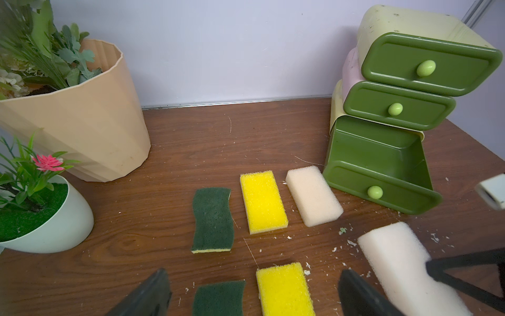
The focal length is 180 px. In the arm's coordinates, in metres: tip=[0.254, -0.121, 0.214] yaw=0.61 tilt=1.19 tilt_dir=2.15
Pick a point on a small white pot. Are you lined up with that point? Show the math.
Small white pot: at (67, 228)
Where the gripper would land if it went straight down: (240, 309)
Error right in the image: about -0.256 m
Error up in the image: about 0.085 m
Image right, in the arm's axes = (cos(yaw), sin(yaw)) = (cos(0.61), sin(0.61)) = (0.820, 0.573)
Image up, in the arm's axes = (-sin(yaw), cos(yaw)) = (-0.573, 0.820)
Move = error right * image right + error up * image up = -0.256 * (0.820, 0.573) + 0.085 * (-0.573, 0.820) = (-0.259, -0.077) m
New position = tip + move = (0.254, -0.121) + (-0.259, -0.077) = (-0.005, -0.198) m
Distance to move = sqrt((-0.259)^2 + (-0.077)^2) = 0.270 m
Lined up (within 0.02 m)? 0.270 >= 0.02, so no
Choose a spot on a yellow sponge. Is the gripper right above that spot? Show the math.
Yellow sponge: at (267, 217)
Where the gripper would land if it went straight down: (240, 309)
Error right in the image: about 0.043 m
Error up in the image: about 0.124 m
Image right, in the arm's axes = (cos(yaw), sin(yaw)) = (cos(0.61), sin(0.61)) = (0.820, 0.573)
Image up, in the arm's axes = (-sin(yaw), cos(yaw)) = (-0.573, 0.820)
Move = error right * image right + error up * image up = 0.043 * (0.820, 0.573) + 0.124 * (-0.573, 0.820) = (-0.036, 0.126) m
New position = tip + move = (0.254, -0.121) + (-0.036, 0.126) = (0.218, 0.005) m
Distance to move = sqrt((-0.036)^2 + 0.126^2) = 0.131 m
Lined up (within 0.02 m)? 0.131 >= 0.02, so no
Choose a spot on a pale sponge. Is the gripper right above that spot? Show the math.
Pale sponge: at (318, 204)
Where the gripper would land if it went straight down: (240, 309)
Error right in the image: about 0.139 m
Error up in the image: about 0.149 m
Image right, in the arm's axes = (cos(yaw), sin(yaw)) = (cos(0.61), sin(0.61)) = (0.820, 0.573)
Image up, in the arm's axes = (-sin(yaw), cos(yaw)) = (-0.573, 0.820)
Move = error right * image right + error up * image up = 0.139 * (0.820, 0.573) + 0.149 * (-0.573, 0.820) = (0.029, 0.202) m
New position = tip + move = (0.254, -0.121) + (0.029, 0.202) = (0.283, 0.081) m
Distance to move = sqrt(0.029^2 + 0.202^2) = 0.204 m
Lined up (within 0.02 m)? 0.204 >= 0.02, so no
